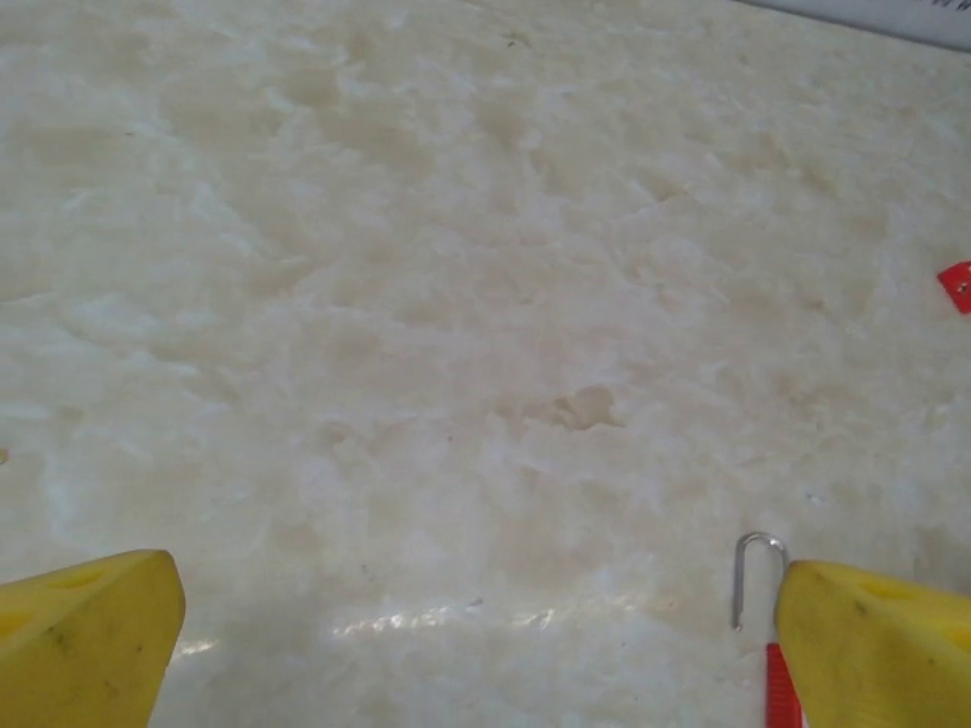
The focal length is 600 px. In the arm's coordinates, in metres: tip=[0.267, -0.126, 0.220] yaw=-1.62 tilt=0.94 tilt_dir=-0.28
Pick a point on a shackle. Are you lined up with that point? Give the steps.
Shackle: at (739, 580)
Where the gripper would land if lowered straight down: (345, 632)
Error right in the picture ≈ 0.217 m
Error up in the picture ≈ 0.030 m
Picture right, in the arm's axes = (cos(yaw), sin(yaw)) = (cos(-1.62), sin(-1.62)) = (-0.049, -0.999)
Picture up, in the arm's axes = (-sin(yaw), cos(yaw)) = (0.999, -0.049)
Move = error right × picture right + error up × picture up = 0.217 × (-0.049, -0.999) + 0.030 × (0.999, -0.049) = (0.019, -0.218) m
Target = tip + move = (0.267, -0.126) + (0.019, -0.218) = (0.286, -0.344) m
Distance to move = √(0.019² + (-0.218)²) = 0.219 m
Lined up (within 0.02 m)? 0.219 ≥ 0.02, so no
